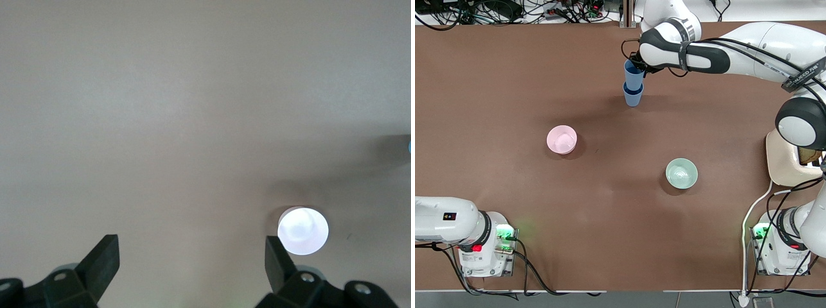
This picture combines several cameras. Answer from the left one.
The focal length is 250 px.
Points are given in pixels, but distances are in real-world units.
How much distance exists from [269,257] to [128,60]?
57.4 cm

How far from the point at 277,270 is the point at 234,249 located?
555 mm

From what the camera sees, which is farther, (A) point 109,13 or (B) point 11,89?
(B) point 11,89

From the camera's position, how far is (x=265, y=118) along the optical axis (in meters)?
0.59

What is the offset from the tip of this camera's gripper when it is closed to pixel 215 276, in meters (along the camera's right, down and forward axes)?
(0.031, 0.256, 0.496)

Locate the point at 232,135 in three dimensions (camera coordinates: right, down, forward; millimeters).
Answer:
(61, -51, 601)

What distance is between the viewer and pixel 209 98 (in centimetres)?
59.0

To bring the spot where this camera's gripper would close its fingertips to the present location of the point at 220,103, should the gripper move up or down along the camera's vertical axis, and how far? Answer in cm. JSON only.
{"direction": "up", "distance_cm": 19.0}

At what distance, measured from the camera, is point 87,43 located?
58.4 centimetres

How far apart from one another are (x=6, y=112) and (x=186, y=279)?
2.069 feet

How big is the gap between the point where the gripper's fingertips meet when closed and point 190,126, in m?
0.46

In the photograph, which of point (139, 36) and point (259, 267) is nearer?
point (139, 36)

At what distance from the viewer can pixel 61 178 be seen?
2.100 feet

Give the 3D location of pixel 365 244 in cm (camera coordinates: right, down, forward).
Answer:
(40.1, 22.2, 62.6)

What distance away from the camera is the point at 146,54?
1.907 feet

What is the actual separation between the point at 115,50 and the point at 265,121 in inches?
15.44

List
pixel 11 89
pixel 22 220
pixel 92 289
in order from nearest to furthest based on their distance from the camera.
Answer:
pixel 92 289, pixel 11 89, pixel 22 220

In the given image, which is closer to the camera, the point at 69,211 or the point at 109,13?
the point at 109,13

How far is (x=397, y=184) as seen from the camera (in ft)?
1.96

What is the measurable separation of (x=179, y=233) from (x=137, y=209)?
0.408 ft

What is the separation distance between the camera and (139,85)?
59.3 centimetres

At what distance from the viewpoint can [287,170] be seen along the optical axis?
0.61 m

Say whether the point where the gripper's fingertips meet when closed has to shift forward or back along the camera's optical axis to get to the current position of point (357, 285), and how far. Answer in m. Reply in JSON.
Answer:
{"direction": "back", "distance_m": 0.066}

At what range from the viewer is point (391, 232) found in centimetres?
61.7

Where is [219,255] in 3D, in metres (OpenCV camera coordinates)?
(0.031, 0.259, 0.651)

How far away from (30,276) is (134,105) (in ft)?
1.86

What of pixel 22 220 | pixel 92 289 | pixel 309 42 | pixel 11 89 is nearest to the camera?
pixel 92 289
